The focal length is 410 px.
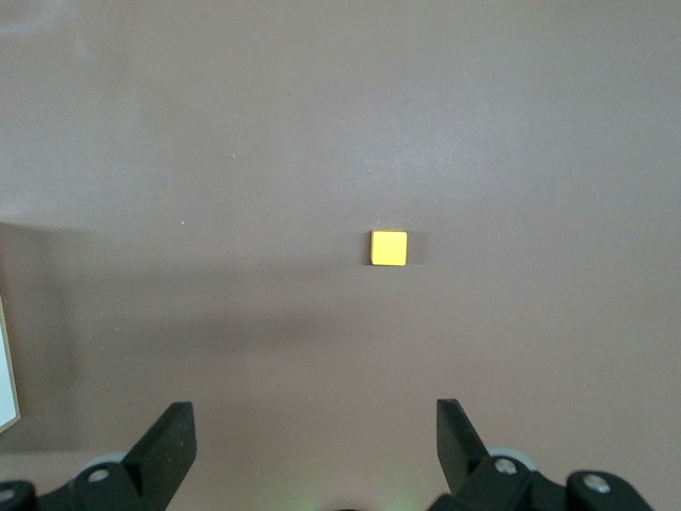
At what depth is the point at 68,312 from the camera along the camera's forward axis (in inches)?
27.61

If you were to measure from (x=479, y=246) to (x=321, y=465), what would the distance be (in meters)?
0.467

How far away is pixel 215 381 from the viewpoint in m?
0.709

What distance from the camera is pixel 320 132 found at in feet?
2.126

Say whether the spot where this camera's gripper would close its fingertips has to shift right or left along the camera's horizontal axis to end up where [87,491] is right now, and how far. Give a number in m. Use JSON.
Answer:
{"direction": "left", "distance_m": 0.050}

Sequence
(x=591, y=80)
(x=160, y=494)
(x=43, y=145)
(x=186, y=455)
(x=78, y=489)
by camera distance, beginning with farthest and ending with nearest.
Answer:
(x=43, y=145) → (x=591, y=80) → (x=186, y=455) → (x=160, y=494) → (x=78, y=489)

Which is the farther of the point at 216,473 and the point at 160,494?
the point at 216,473

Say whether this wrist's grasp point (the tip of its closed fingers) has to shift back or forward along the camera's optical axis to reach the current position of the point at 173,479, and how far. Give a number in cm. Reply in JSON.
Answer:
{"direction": "back", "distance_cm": 3.5}

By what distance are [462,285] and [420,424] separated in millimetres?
251

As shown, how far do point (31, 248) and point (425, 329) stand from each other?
676mm

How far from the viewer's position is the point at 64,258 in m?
0.689

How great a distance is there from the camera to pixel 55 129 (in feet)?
2.168

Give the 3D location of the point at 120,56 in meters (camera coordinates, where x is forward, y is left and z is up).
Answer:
(0.642, 0.350, 0.315)

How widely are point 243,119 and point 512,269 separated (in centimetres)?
49.4

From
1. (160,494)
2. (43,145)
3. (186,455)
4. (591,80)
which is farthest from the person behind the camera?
(43,145)

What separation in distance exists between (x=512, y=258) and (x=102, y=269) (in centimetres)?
68.0

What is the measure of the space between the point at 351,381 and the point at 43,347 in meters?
0.541

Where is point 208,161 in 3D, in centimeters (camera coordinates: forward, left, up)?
(66.0, 21.7, 15.4)

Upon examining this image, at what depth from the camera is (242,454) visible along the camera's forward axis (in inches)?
28.56

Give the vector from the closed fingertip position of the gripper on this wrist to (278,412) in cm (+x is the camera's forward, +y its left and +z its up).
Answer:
(54.9, 10.2, -21.0)

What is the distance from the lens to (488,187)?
650 millimetres

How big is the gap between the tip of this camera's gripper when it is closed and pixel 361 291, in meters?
0.517

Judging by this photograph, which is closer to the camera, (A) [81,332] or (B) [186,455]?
(B) [186,455]

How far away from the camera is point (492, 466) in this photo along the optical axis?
110 mm

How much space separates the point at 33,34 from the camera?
2.108 ft

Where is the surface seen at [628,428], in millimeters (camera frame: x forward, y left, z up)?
(695, -486, -292)

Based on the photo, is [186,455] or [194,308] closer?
[186,455]
